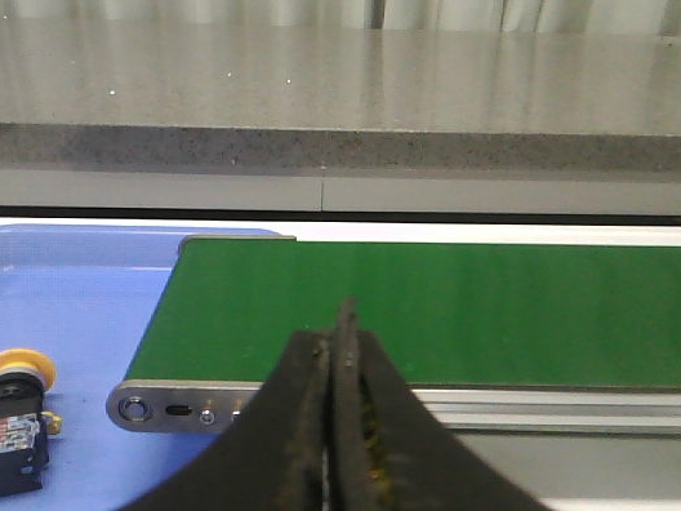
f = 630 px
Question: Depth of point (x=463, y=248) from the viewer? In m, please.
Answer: 0.433m

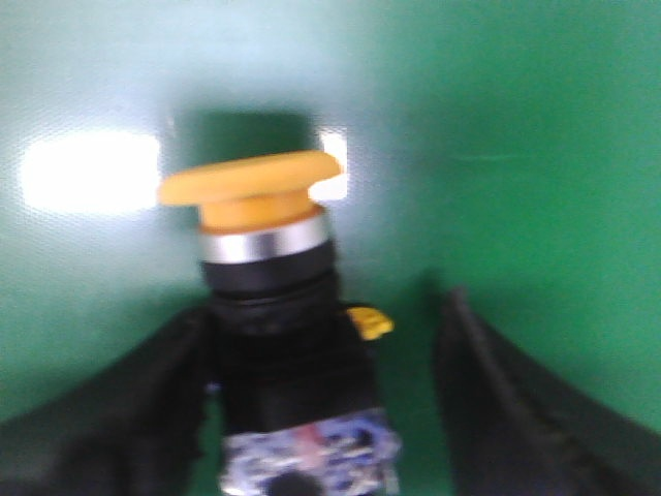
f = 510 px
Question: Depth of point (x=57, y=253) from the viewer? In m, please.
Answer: 0.123m

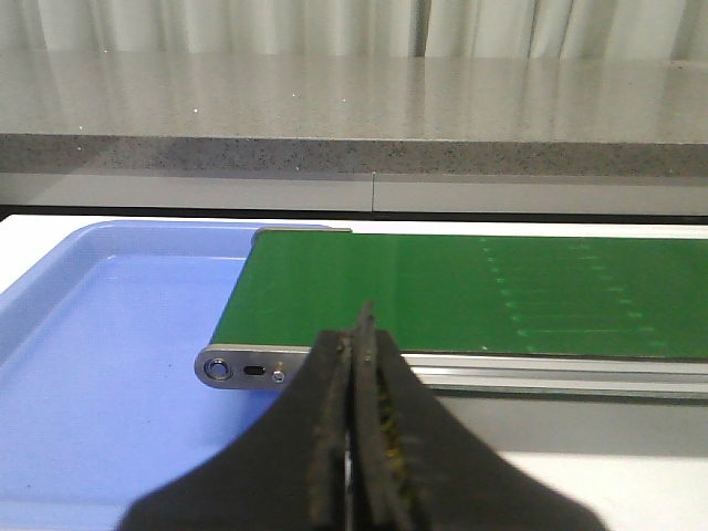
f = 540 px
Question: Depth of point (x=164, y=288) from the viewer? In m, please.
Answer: 0.483m

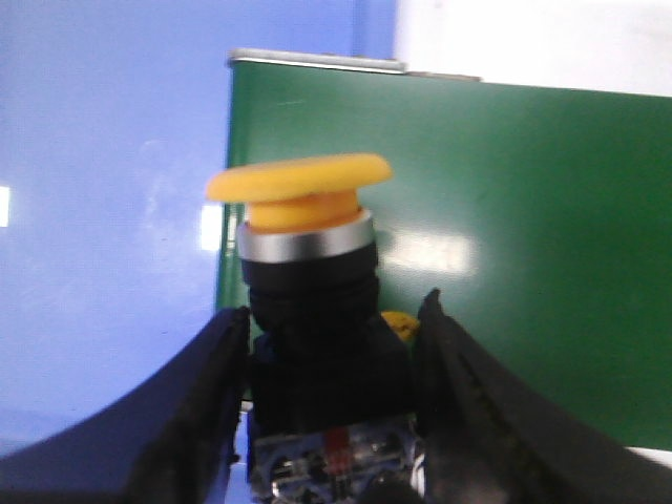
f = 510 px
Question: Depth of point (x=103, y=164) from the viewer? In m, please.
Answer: 0.302m

